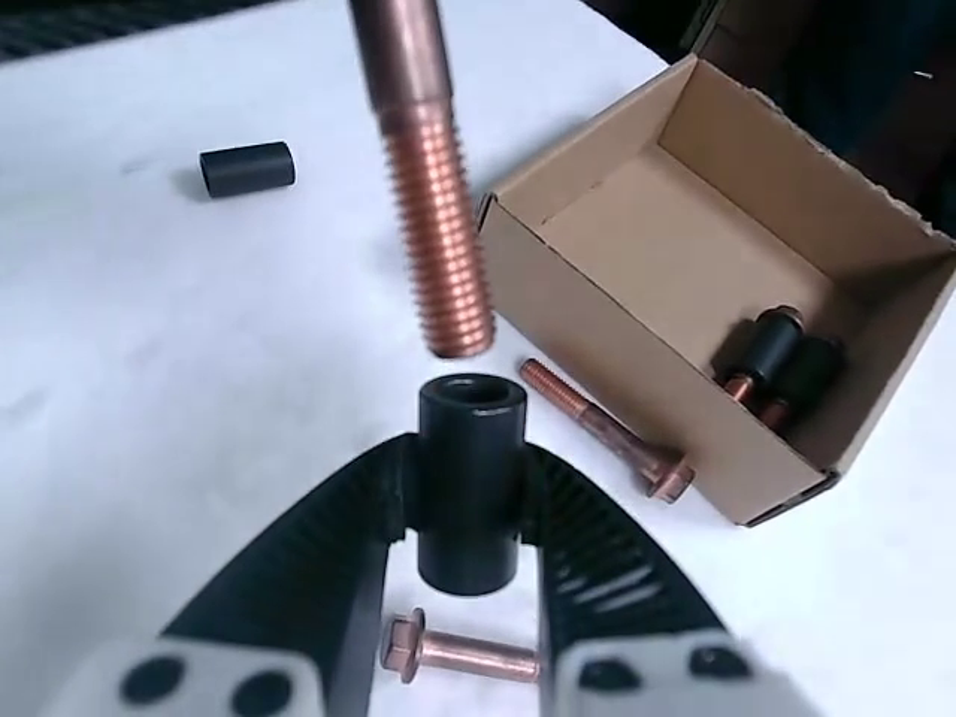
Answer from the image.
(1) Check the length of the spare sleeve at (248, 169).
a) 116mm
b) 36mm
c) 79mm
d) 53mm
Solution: b
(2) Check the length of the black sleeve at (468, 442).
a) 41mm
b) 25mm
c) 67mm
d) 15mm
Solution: a
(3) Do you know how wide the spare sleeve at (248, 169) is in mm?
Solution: 18mm
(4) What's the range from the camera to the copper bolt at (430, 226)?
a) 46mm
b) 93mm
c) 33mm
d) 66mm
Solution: b
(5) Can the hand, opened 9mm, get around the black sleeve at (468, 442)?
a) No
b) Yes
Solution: a
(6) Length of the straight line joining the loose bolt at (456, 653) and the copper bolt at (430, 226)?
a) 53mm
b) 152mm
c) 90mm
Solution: b
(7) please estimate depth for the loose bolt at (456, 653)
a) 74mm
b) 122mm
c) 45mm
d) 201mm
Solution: d
